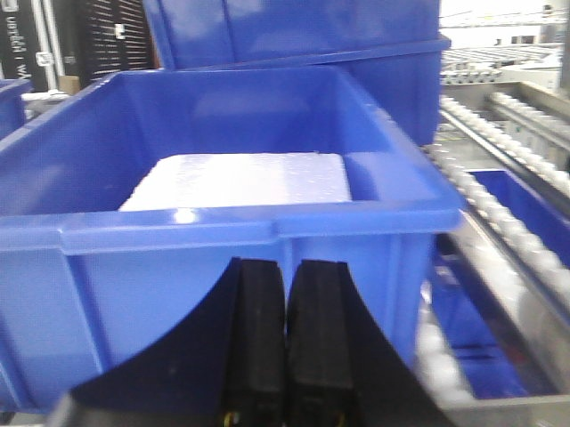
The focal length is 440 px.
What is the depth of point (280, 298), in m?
0.10
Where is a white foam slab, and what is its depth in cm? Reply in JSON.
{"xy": [241, 178], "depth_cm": 52.8}
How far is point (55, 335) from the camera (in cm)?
30.3
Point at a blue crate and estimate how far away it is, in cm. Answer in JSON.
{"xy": [223, 241], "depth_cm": 24.8}
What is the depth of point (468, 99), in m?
1.23
